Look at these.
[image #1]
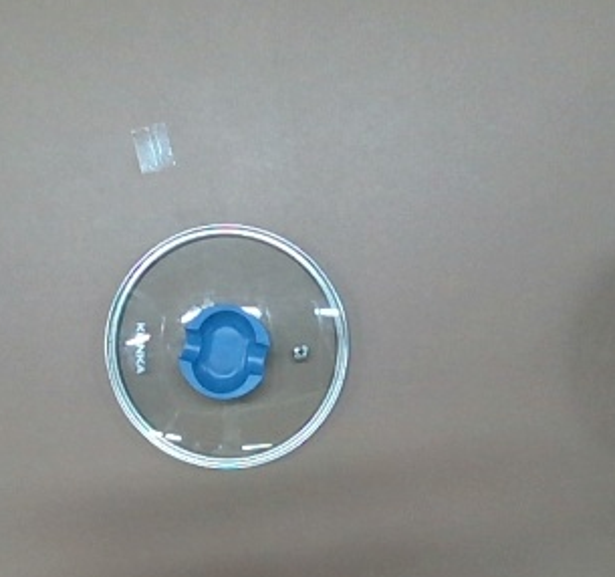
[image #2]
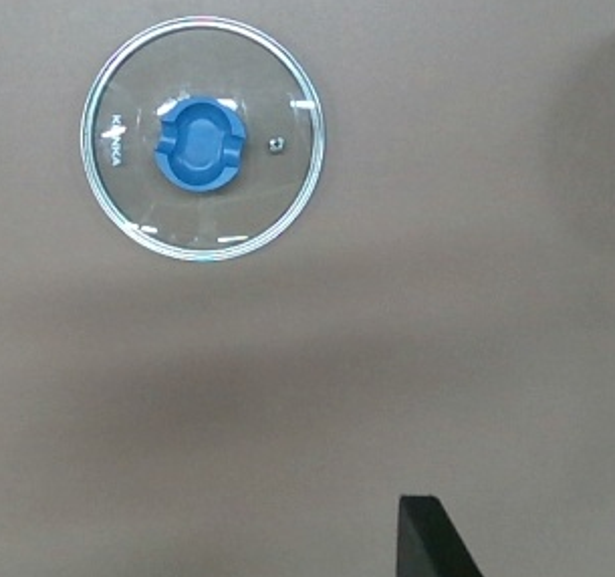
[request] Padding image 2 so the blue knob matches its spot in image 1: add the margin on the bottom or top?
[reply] Top.
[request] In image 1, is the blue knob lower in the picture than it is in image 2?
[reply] Yes.
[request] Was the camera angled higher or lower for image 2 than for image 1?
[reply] Lower.
